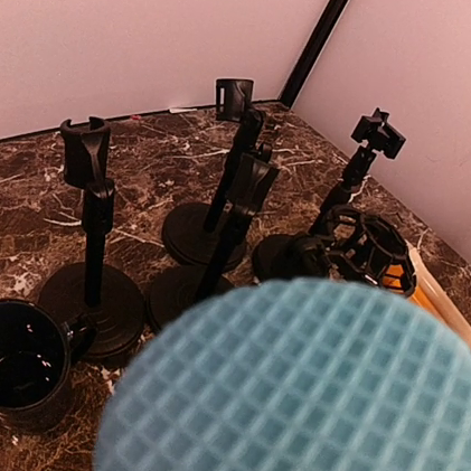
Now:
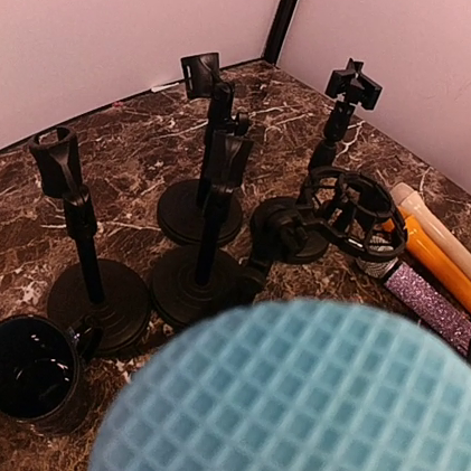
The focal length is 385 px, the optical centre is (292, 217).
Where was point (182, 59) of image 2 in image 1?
[218, 81]
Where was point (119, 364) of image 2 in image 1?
[104, 371]
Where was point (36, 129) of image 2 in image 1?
[51, 124]
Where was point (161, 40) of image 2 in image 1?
[188, 63]
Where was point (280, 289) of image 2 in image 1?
hidden
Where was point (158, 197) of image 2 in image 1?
[165, 214]
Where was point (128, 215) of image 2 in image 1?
[133, 226]
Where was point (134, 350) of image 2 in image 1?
[122, 360]
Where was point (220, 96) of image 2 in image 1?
[250, 123]
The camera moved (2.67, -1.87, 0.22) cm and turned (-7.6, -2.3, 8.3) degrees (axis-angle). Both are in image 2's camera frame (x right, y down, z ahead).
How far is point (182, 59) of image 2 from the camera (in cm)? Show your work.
In image 1: (218, 81)
Lens distortion: too large to triangulate
Estimated depth ≈ 35.9 cm
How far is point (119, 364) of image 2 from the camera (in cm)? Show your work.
In image 1: (104, 371)
Lens distortion: too large to triangulate
Estimated depth ≈ 32.8 cm
